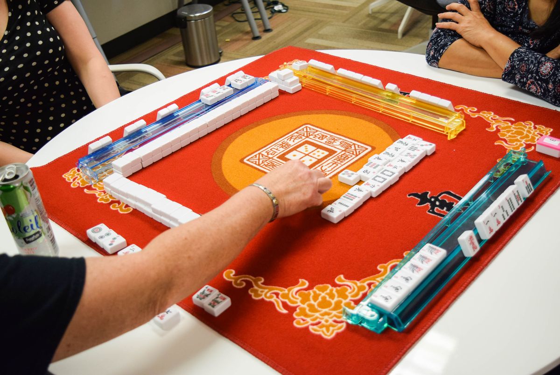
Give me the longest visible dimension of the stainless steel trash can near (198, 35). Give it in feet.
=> 1 ft
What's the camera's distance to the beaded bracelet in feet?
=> 5 ft
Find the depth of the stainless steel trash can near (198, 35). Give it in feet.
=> 14 ft
